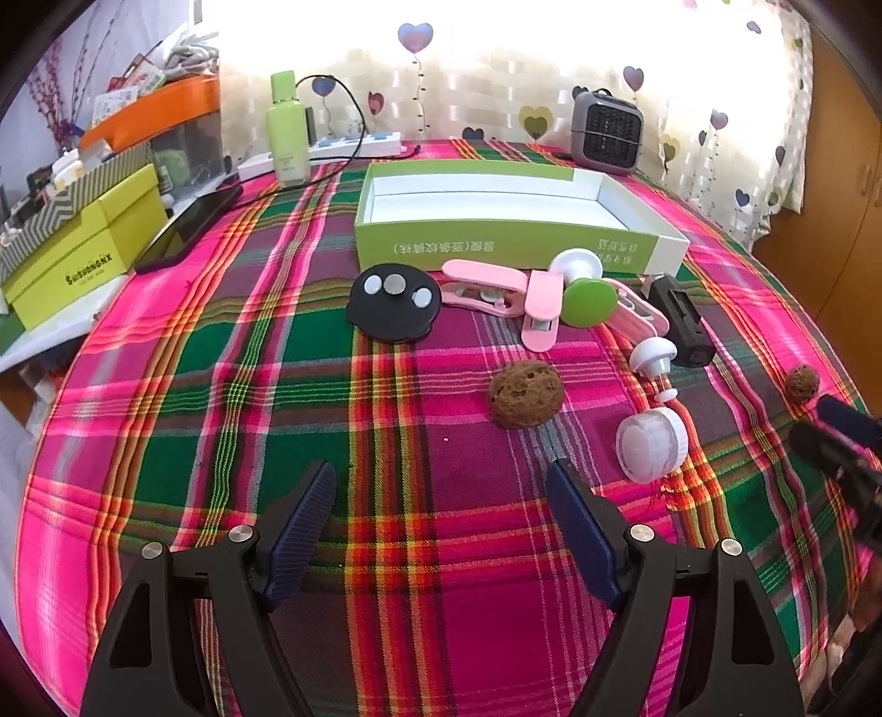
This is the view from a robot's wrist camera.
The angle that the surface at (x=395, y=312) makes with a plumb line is 58°.
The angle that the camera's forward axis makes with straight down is 42°.
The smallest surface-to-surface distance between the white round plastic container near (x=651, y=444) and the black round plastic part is 9.3 centimeters.
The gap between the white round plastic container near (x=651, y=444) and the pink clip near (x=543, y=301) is 5.4 centimeters.
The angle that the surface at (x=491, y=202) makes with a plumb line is 88°.
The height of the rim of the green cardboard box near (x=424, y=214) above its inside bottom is 3.5 centimeters.
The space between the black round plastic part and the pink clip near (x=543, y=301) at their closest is 4.0 centimeters.
